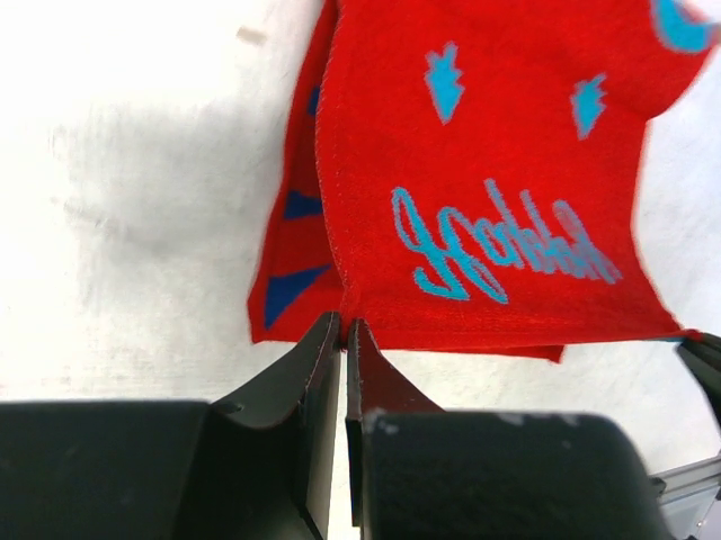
Prompt: Give me the direct distance from the spot at pixel x=92, y=102 to the spot at pixel x=17, y=496. Measure in inches. Number only.
Response: 7.4

Prompt: Could you tell me how far apart the spot at pixel x=432, y=191 and the spot at pixel x=438, y=118 really are, in inches? Number only.
Response: 1.6

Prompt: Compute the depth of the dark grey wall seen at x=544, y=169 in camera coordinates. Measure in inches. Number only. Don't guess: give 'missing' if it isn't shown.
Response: missing

Prompt: Where in the image can you see a red towel? Don't guess: give 'missing' if it isn't shown.
Response: x=496, y=169

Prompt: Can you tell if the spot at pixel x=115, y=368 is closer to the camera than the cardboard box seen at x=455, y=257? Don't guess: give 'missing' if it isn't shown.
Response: missing

